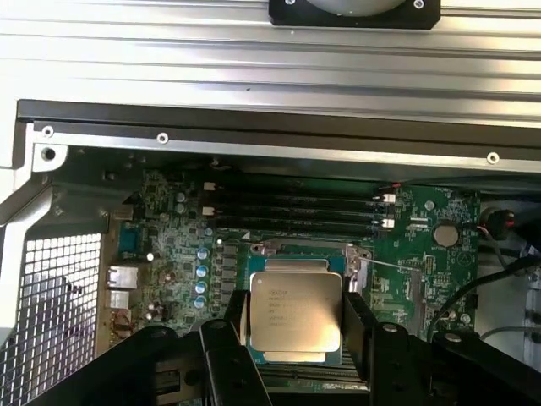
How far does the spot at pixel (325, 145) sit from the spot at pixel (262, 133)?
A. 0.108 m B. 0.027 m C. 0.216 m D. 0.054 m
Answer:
B
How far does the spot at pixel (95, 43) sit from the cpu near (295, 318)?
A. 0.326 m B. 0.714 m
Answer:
A
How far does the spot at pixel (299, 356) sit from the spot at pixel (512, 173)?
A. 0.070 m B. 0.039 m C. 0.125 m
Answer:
C
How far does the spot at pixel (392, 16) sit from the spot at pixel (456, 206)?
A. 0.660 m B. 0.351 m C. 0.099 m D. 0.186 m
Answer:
D
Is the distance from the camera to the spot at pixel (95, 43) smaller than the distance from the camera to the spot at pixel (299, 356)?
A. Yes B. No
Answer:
B
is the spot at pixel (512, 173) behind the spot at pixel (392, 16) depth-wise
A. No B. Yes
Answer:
A
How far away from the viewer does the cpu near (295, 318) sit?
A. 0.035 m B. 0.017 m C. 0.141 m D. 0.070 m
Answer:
C
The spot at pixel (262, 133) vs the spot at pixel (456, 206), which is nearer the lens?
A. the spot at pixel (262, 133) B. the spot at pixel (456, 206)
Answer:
A
